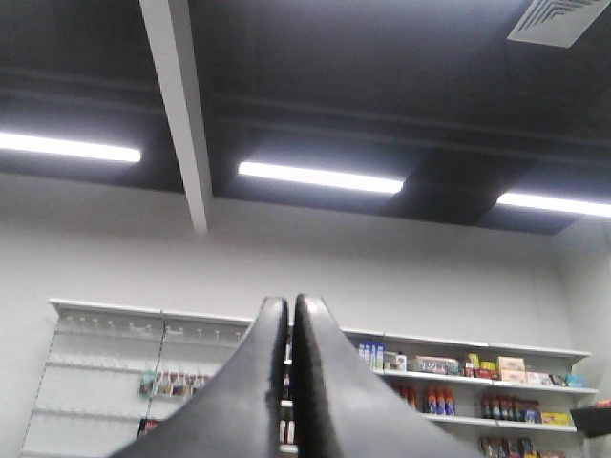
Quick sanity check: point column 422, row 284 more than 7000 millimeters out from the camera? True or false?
False
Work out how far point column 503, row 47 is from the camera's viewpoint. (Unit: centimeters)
About 342.5 centimeters
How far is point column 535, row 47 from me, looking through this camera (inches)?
About 134.0 inches
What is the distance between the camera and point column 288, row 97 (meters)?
About 3.982 meters
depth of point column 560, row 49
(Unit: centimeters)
About 339.8 centimeters
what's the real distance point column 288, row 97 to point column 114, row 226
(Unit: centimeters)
About 221.3 centimeters
